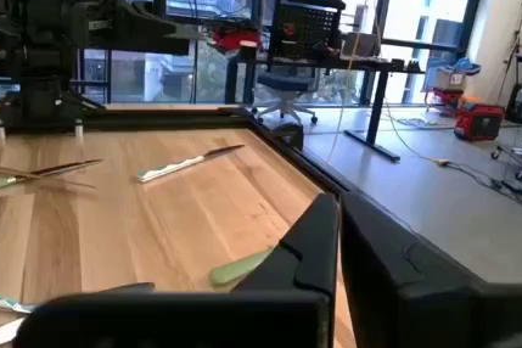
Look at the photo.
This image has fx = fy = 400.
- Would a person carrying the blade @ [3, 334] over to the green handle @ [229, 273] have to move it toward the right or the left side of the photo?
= right
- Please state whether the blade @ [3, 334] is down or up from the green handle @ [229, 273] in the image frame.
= down
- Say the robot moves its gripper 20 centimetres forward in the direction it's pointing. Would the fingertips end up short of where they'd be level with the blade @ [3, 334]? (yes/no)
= No.
